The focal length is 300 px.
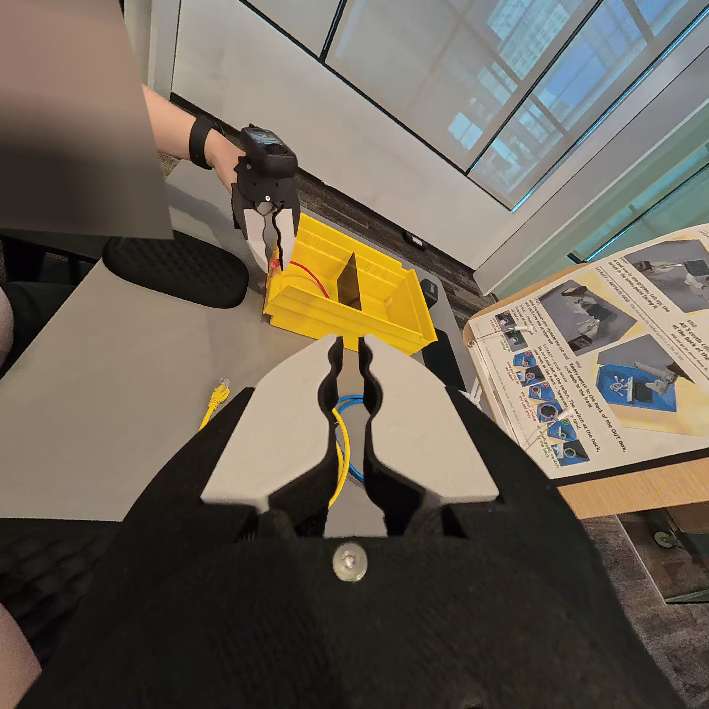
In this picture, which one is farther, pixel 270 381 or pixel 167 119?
pixel 167 119

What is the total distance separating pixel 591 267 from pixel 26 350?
72.1 centimetres

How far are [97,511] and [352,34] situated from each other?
3.014 metres

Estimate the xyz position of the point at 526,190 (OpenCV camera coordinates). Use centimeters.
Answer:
(175.4, -167.1, 303.6)

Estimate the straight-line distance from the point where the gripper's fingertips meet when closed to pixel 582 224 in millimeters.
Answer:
3878

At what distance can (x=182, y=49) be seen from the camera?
204.7cm

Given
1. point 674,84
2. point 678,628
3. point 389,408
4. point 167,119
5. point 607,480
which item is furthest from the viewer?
point 674,84

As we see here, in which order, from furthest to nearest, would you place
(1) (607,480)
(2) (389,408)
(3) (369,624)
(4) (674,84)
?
1. (4) (674,84)
2. (1) (607,480)
3. (2) (389,408)
4. (3) (369,624)

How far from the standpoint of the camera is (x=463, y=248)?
3439 mm

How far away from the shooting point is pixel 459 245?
3.397 meters

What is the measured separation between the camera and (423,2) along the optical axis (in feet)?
6.593

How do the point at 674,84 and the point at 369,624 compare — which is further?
the point at 674,84

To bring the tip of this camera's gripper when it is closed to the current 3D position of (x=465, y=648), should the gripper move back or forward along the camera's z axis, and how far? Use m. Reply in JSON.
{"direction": "back", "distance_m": 0.104}

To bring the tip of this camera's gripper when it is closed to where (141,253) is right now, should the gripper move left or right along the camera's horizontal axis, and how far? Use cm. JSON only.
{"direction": "left", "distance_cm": 29.5}

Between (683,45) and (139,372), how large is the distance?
4048 mm

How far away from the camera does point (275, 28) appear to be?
6.602 ft

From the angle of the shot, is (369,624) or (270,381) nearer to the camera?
(369,624)

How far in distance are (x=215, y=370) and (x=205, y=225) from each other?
1.016 ft

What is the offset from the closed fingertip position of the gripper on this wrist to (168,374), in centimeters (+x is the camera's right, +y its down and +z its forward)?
(-22.3, 3.1, 21.3)

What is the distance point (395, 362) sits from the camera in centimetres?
10.8

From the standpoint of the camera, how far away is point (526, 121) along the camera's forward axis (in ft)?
8.481

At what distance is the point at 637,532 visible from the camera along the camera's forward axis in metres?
2.152

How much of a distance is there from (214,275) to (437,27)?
285.7cm

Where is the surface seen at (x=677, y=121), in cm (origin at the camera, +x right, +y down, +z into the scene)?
(247.9, -179.2, 228.6)

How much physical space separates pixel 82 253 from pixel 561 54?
3.447 meters

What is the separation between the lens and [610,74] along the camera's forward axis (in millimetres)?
2395

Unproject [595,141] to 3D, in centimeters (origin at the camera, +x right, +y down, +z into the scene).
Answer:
(217.0, -191.6, 268.2)
